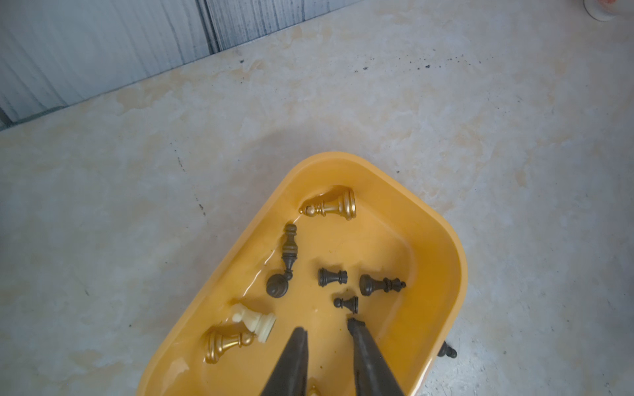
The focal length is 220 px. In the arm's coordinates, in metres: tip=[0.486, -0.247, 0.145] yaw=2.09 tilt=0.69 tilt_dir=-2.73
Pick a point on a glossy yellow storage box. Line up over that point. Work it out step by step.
Glossy yellow storage box: at (399, 241)
Where the gripper would land: (311, 289)
Gap right in the image ≈ 0.092 m
Gap up in the image ≈ 0.043 m
Image right, in the arm's axes = (cos(yaw), sin(yaw)) = (cos(2.09), sin(2.09)) = (-0.496, 0.868)
Image up, in the arm's axes = (-sin(yaw), cos(yaw)) = (-0.868, -0.496)
Move = gap right * image right + gap up * image up = 0.092 * (-0.496, 0.868) + 0.043 * (-0.868, -0.496) = (-0.083, 0.059) m
Target = tip + move = (0.486, -0.247) + (-0.083, 0.059) = (0.403, -0.188) m
Distance to move = sqrt((-0.083)^2 + 0.059^2) = 0.102 m
Lined up before the move (within 0.02 m)? 0.102 >= 0.02, so no
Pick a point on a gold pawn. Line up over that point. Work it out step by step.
Gold pawn: at (219, 343)
Where the gripper would land: (311, 289)
Gap right in the image ≈ -0.081 m
Gap up in the image ≈ -0.039 m
Image right, in the arm's axes = (cos(yaw), sin(yaw)) = (cos(2.09), sin(2.09)) = (-0.496, 0.868)
Image up, in the arm's axes = (-sin(yaw), cos(yaw)) = (-0.868, -0.496)
Move = gap right * image right + gap up * image up = -0.081 * (-0.496, 0.868) + (-0.039) * (-0.868, -0.496) = (0.074, -0.051) m
Target = tip + move = (0.486, -0.247) + (0.074, -0.051) = (0.560, -0.298) m
Distance to move = sqrt(0.074^2 + (-0.051)^2) = 0.090 m
Lined up before the move (within 0.02 m)? 0.090 >= 0.02, so no
